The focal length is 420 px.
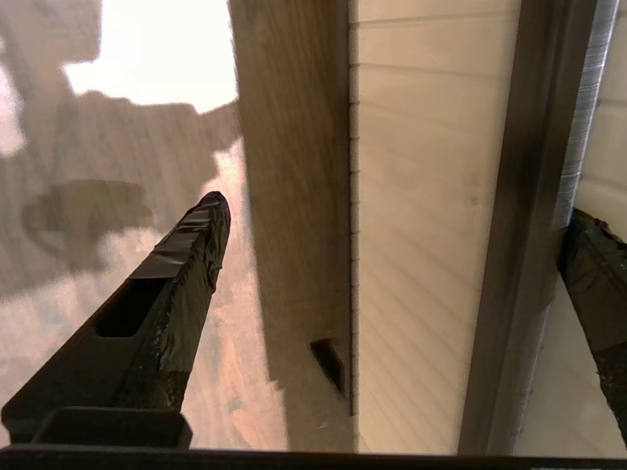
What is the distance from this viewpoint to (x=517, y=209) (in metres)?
0.127

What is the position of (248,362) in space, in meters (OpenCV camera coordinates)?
(-0.064, 0.129, 0.436)

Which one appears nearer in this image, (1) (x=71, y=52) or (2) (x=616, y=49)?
(2) (x=616, y=49)

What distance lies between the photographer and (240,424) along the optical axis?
0.465 m

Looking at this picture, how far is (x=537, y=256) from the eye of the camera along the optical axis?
125 millimetres

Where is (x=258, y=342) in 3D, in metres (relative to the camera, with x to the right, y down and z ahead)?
(-0.053, 0.108, 0.430)

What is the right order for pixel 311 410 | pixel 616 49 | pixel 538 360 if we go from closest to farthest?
pixel 616 49, pixel 538 360, pixel 311 410

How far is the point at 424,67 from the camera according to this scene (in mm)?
182

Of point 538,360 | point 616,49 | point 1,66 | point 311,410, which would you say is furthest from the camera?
point 311,410

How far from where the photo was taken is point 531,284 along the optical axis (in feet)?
0.424

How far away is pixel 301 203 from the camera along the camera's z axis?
0.388 metres

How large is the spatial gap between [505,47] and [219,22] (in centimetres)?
23.7

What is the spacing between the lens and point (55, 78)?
29.2cm

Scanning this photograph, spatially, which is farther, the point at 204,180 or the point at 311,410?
the point at 311,410

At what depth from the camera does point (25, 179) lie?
1.013 feet

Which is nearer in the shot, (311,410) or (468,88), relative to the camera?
(468,88)

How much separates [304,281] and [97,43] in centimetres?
25.3

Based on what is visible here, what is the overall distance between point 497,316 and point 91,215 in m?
0.299

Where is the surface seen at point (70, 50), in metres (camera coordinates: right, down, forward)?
(-0.156, -0.119, 0.289)

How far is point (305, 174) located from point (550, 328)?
0.272 m

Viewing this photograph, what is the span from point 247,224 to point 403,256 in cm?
18.3

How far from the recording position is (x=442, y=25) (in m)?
0.165
